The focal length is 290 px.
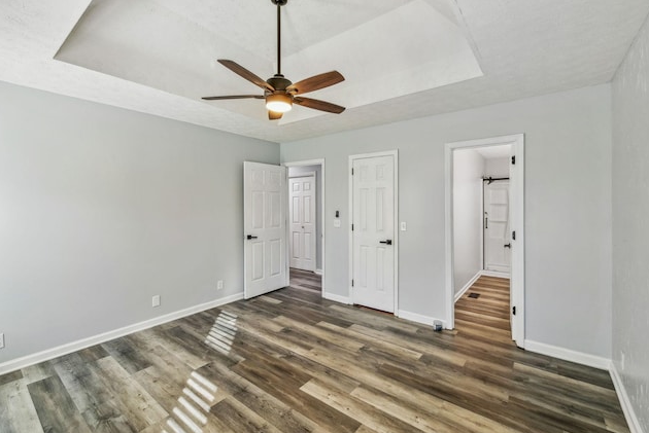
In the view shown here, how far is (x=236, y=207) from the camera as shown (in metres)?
4.48

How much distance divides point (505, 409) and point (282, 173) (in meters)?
4.11

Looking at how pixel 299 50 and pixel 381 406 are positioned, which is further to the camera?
pixel 299 50

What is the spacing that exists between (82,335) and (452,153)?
14.7 ft

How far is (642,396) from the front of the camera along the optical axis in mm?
1721

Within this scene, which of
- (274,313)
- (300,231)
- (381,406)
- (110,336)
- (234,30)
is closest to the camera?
(381,406)

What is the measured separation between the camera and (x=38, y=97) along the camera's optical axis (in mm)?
2748

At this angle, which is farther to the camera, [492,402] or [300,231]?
[300,231]

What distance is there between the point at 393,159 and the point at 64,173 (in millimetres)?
3596

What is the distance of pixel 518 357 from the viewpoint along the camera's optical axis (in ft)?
9.14

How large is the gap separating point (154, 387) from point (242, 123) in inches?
119

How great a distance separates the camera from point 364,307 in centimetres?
421

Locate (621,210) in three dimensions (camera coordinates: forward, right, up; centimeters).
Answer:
(223, 226, 5)

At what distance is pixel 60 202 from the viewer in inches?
113

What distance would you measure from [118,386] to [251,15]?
10.6 ft

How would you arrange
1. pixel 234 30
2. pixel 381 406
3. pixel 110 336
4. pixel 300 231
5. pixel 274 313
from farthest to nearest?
pixel 300 231
pixel 274 313
pixel 110 336
pixel 234 30
pixel 381 406

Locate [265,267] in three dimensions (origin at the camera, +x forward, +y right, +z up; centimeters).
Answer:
(477, -96, -83)

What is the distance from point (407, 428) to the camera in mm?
1906

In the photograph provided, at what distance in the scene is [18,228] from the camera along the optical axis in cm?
265

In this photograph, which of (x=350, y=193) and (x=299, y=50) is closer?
(x=299, y=50)

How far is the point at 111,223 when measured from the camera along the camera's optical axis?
321cm

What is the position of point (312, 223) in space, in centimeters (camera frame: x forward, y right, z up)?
(640, -26, -16)

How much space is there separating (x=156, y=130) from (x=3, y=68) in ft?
4.31
